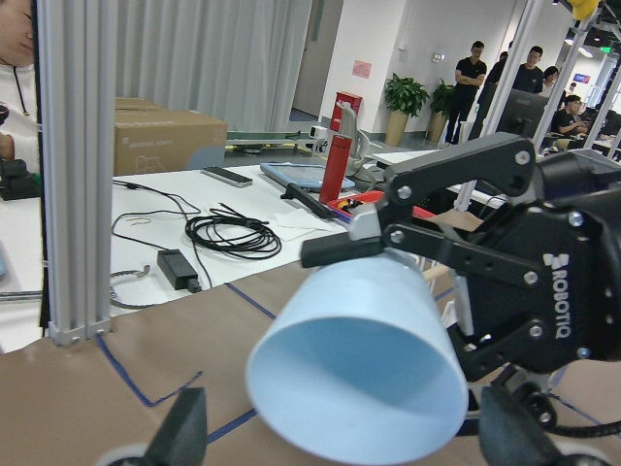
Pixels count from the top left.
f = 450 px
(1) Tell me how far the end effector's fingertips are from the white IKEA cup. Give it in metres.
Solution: approximately 0.040 m
